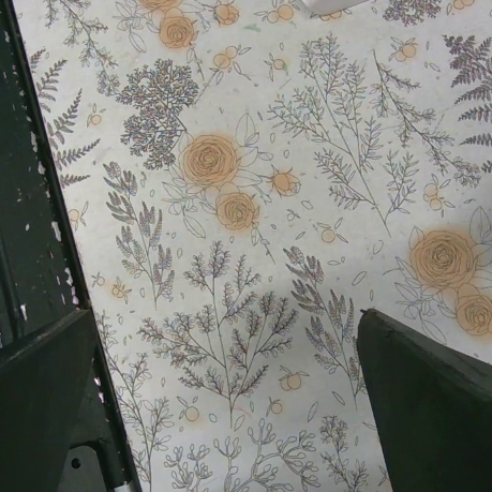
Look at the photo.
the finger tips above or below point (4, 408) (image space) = above
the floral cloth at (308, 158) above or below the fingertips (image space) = above
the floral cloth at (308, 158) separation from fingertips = 206 millimeters
